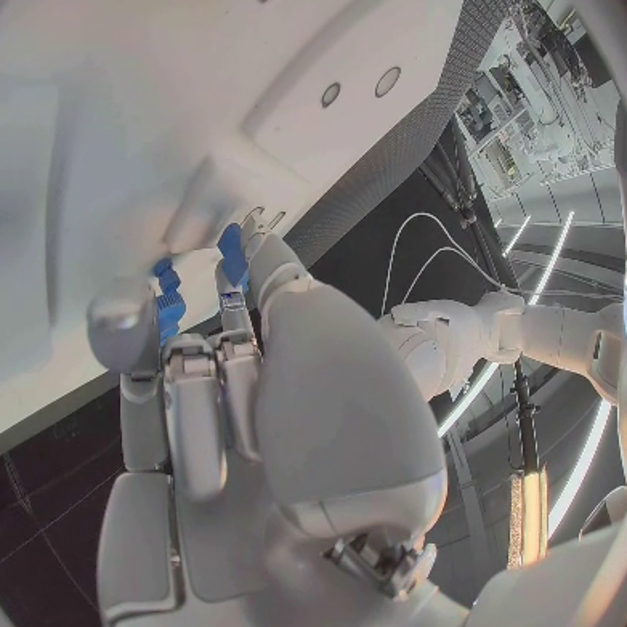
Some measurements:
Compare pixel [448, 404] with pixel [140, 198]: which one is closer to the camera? pixel [140, 198]
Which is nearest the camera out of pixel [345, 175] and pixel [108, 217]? pixel [108, 217]
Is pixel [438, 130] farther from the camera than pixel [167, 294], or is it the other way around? pixel [438, 130]
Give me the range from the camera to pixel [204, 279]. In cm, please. 18.8 cm
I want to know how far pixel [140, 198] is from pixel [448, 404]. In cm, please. 138.3 cm
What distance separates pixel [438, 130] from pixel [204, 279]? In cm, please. 44.6 cm
